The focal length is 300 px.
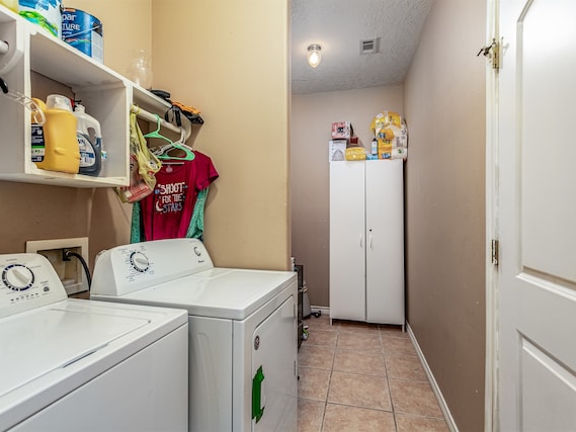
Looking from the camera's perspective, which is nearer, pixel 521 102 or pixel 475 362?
pixel 521 102

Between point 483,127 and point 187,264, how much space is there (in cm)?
146

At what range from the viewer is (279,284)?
1.29m

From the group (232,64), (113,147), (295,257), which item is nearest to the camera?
(113,147)

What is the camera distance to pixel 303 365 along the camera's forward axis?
7.99 ft

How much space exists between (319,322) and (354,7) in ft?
9.99

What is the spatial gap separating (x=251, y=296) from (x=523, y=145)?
1.04 metres

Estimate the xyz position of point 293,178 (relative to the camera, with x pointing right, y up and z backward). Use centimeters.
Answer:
(6, 49, -391)

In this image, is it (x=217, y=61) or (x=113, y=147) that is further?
(x=217, y=61)

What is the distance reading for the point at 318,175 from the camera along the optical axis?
3.80 metres

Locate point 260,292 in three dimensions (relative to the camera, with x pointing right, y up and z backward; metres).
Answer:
(-0.10, -0.29, -1.12)

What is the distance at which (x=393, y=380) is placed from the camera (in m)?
2.24

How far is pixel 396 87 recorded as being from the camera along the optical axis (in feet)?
11.7

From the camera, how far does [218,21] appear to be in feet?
5.61

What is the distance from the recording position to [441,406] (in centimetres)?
189

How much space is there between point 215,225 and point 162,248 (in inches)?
15.7

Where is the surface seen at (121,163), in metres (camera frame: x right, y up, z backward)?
(-0.67, 0.21, -1.20)

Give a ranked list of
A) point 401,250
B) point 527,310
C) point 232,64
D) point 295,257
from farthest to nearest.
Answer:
point 295,257
point 401,250
point 232,64
point 527,310

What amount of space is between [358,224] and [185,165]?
2230 mm

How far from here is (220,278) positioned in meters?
1.37

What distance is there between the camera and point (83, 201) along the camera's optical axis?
133 centimetres

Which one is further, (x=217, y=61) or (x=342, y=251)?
(x=342, y=251)

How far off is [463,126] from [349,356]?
2.03 meters
